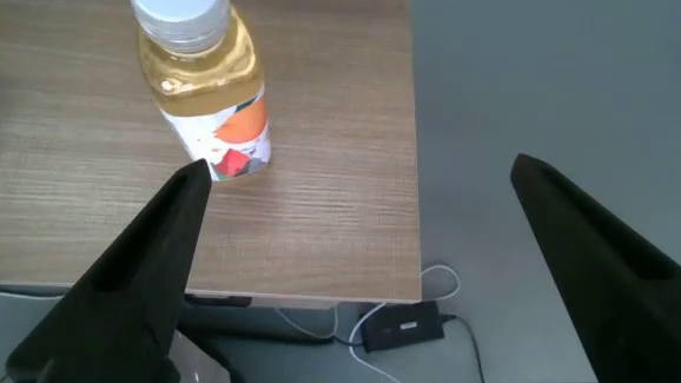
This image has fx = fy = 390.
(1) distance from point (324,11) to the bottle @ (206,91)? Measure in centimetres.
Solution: about 25.8 cm
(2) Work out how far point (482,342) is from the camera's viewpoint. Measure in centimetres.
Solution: about 90.4 cm
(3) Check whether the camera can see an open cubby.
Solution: no
